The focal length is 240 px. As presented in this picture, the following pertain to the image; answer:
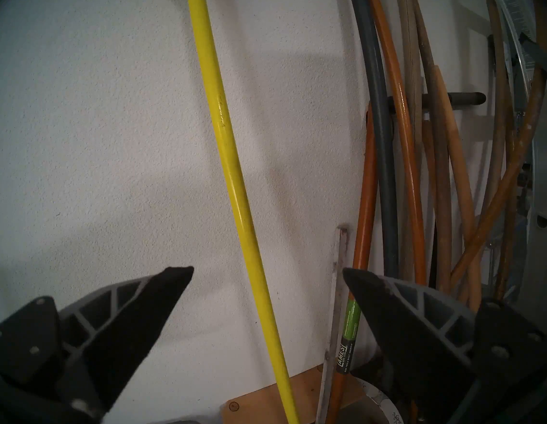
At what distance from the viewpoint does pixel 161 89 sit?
329mm

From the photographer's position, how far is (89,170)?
32.4 centimetres

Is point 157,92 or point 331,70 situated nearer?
point 157,92

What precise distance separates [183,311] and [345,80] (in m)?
0.558

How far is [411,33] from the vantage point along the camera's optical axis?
0.377 meters

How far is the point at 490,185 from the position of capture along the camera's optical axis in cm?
51.7

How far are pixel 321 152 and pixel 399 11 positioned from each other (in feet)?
1.193

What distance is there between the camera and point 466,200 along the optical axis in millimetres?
400

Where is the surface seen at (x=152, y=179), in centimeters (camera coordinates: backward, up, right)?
(-36.3, 5.3, -19.4)

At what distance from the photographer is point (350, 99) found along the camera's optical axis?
1.473 feet

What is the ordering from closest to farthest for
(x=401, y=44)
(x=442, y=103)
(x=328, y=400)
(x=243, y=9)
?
(x=243, y=9) < (x=442, y=103) < (x=401, y=44) < (x=328, y=400)

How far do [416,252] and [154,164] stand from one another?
1.640 ft

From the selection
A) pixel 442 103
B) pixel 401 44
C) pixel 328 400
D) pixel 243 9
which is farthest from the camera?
pixel 328 400

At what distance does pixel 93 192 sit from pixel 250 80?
0.311 m

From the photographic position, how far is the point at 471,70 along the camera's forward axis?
0.557 m

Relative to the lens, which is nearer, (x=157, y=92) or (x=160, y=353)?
(x=157, y=92)

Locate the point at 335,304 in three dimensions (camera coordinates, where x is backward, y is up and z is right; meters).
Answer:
(-0.507, -0.203, 0.138)

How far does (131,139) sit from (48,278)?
0.292 metres

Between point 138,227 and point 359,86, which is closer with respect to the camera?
point 138,227

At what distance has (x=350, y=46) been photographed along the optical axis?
0.417m

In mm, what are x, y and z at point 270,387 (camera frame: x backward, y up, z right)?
(-610, -494, -8)

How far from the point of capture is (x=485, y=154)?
26.81 inches

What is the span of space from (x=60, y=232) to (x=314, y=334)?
2.021 feet
